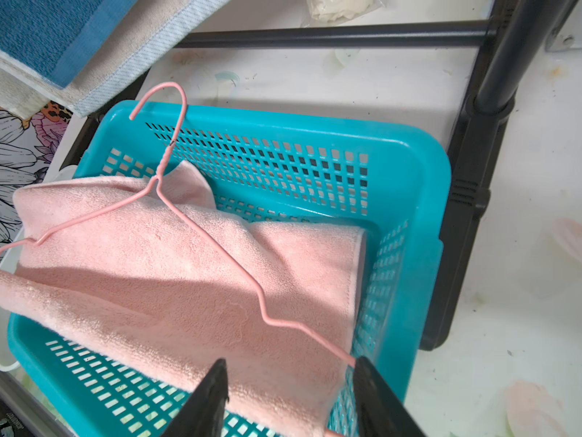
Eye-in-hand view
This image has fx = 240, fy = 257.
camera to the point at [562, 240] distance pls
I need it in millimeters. Depth: 195 mm.
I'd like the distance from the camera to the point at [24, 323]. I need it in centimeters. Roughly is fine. Roughly 24 cm from the viewpoint.
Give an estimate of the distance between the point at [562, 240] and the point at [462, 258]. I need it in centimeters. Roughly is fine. Roughly 8 cm.
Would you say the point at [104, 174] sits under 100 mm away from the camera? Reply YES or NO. NO
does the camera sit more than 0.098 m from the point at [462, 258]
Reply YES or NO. YES
